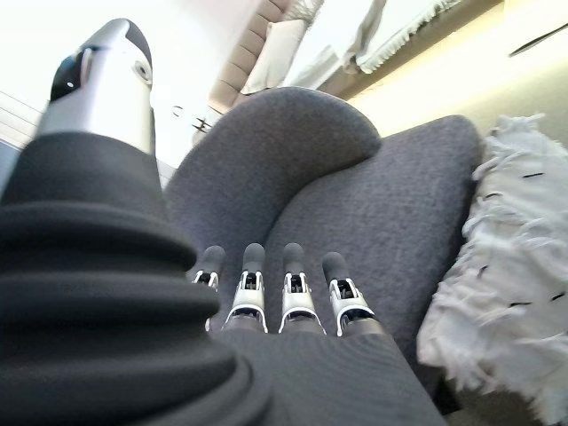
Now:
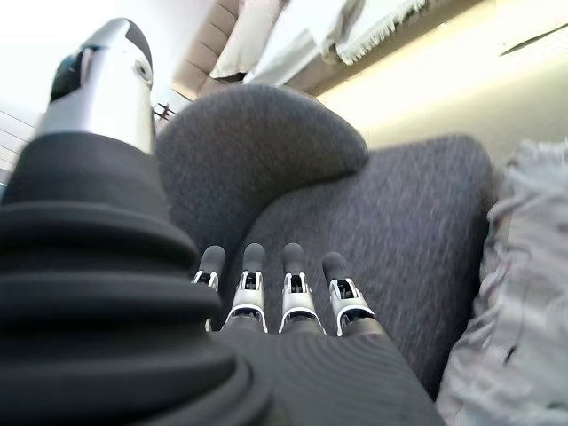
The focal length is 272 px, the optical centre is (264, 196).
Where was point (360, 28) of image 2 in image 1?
[378, 41]
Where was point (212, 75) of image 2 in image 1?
[243, 92]
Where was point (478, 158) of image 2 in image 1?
[468, 132]
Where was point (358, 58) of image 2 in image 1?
[377, 67]
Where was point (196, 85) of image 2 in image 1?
[229, 101]
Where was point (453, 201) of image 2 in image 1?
[445, 166]
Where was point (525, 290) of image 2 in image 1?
[497, 226]
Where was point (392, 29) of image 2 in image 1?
[407, 40]
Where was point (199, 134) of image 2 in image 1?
[238, 133]
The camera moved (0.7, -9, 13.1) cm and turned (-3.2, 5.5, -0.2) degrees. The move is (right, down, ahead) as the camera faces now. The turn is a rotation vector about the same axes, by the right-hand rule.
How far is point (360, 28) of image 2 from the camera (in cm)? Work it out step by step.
In image 1: (378, 41)
Lens distortion: small
Without the rotation = (378, 41) rotated by (3.2, -5.5, 0.2) degrees = (352, 27)
Shift in x = 352 − 360 = -8 px, too small to triangulate
Estimated depth ≈ 113.0 cm
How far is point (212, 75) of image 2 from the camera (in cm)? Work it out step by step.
In image 1: (243, 92)
Lens distortion: small
Without the rotation = (243, 92) rotated by (3.2, -5.5, 0.2) degrees = (216, 73)
Shift in x = 216 − 212 = 4 px, too small to triangulate
Estimated depth ≈ 214.3 cm
